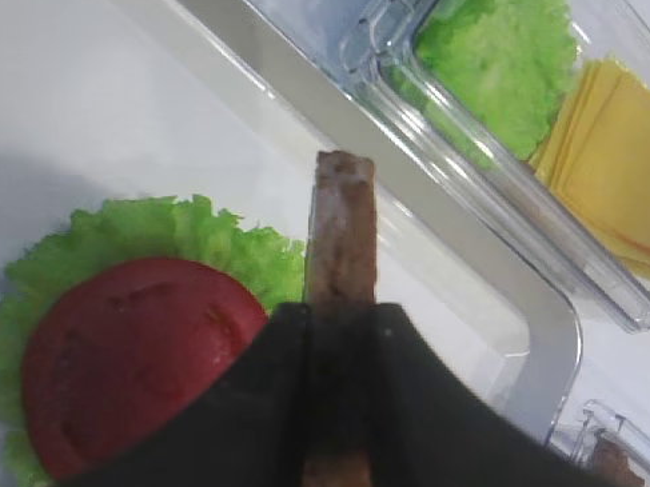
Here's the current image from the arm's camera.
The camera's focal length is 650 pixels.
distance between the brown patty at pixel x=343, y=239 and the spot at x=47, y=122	16.2cm.
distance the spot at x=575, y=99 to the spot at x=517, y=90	4.0cm.
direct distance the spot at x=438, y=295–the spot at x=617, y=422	10.0cm.
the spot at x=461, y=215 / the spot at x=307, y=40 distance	10.6cm.
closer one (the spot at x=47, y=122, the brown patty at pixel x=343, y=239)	The brown patty at pixel x=343, y=239.
